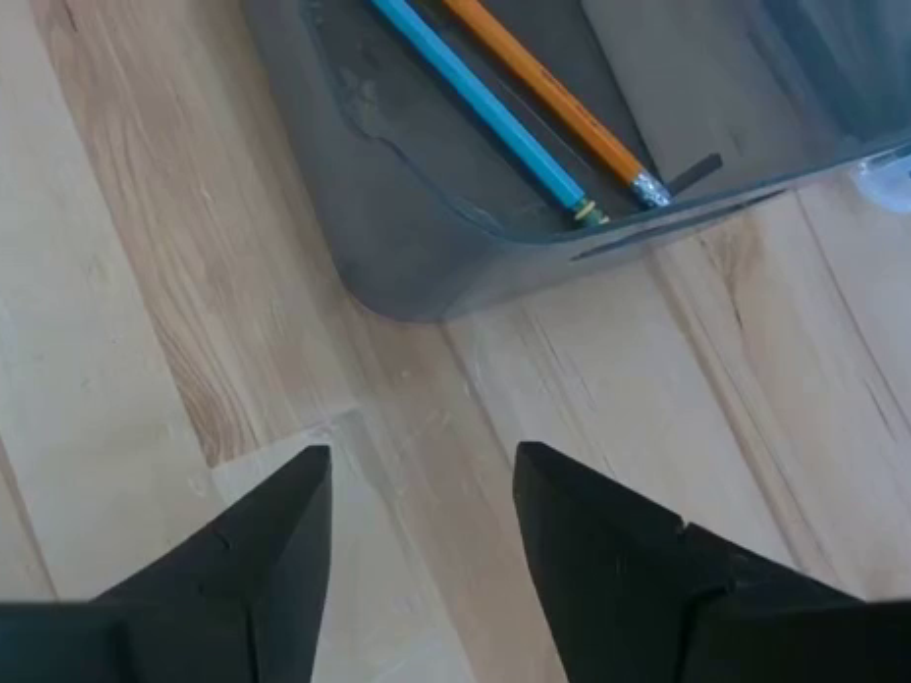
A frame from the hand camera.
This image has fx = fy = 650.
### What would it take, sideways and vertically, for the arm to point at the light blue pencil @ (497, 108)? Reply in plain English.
You point straight at the light blue pencil @ (497, 108) after moving 3.3 cm to the right and 5.8 cm up.

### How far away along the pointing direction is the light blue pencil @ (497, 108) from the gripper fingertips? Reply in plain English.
Projected onto the approach axis, the distance from the fingertips to the light blue pencil @ (497, 108) comes to 13.0 cm.

